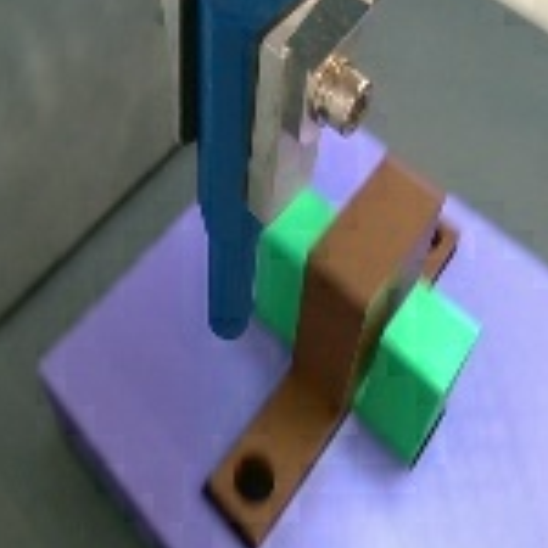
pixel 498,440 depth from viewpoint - 12 in.
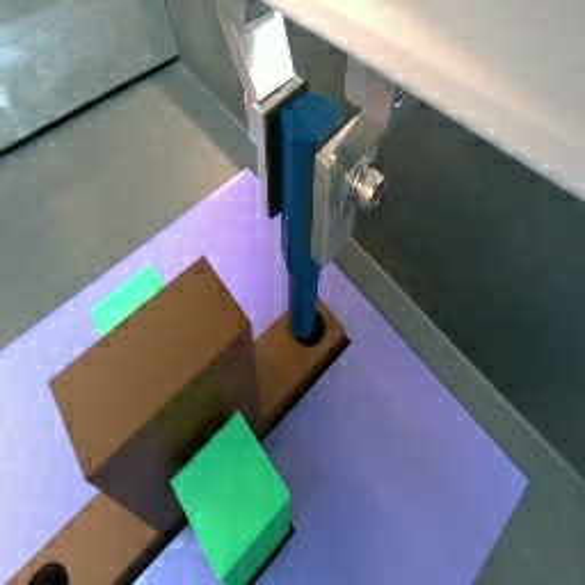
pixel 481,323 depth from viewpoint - 10 in.
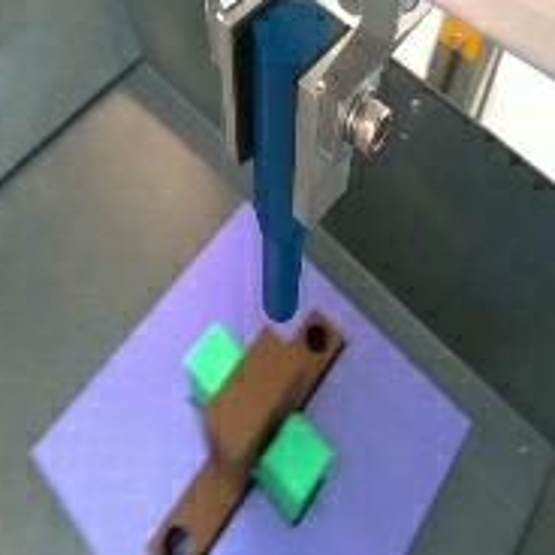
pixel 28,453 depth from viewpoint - 15 in.
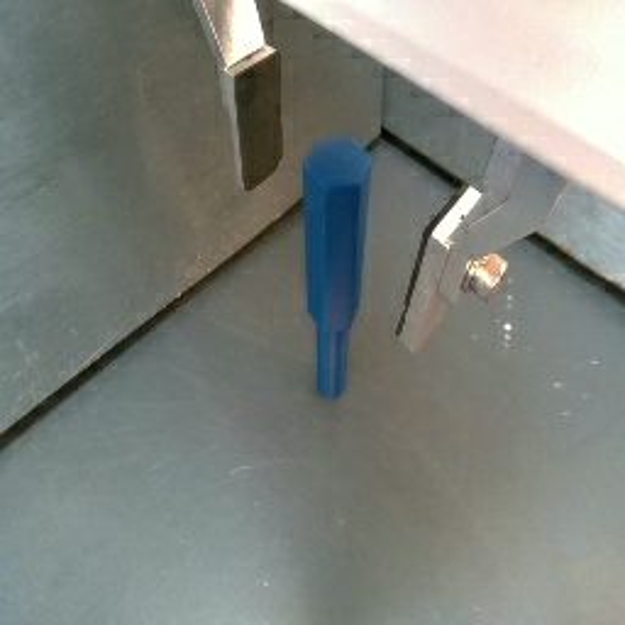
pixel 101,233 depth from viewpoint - 8 in.
